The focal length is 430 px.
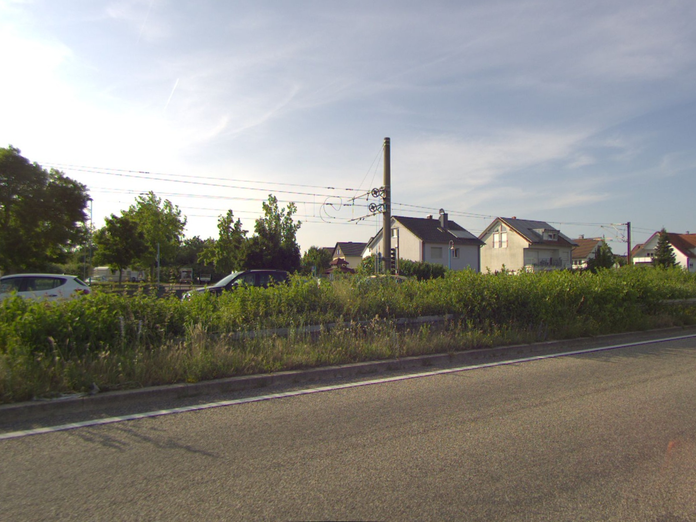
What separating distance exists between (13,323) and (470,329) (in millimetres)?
6587

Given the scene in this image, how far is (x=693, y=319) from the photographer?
11591 millimetres

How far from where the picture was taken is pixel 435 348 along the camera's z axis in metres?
6.84

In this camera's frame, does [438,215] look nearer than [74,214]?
No

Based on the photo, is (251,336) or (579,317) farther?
(579,317)

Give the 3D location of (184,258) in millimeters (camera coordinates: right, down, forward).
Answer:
(-25116, -332, 65360)

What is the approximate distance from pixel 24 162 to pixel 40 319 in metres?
26.4

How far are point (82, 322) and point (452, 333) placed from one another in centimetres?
552

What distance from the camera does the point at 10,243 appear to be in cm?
2539

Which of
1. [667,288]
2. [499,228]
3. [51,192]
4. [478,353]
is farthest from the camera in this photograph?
[499,228]

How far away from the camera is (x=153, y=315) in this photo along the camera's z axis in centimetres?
598

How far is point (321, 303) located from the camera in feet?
24.8

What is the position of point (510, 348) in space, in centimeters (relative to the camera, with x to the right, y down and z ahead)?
(285, 148, 758)

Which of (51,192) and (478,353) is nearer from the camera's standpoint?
(478,353)

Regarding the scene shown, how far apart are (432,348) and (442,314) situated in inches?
42.2

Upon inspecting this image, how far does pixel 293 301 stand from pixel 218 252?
158 feet

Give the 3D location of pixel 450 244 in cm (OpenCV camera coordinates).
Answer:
(1120, -174, 4702)

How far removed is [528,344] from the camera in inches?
312

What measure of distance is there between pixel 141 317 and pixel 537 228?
225ft

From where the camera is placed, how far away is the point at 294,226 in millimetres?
56751

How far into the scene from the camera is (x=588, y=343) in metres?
8.30

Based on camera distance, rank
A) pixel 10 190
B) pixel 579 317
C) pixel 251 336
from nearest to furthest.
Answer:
1. pixel 251 336
2. pixel 579 317
3. pixel 10 190

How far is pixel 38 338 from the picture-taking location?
4.86 meters
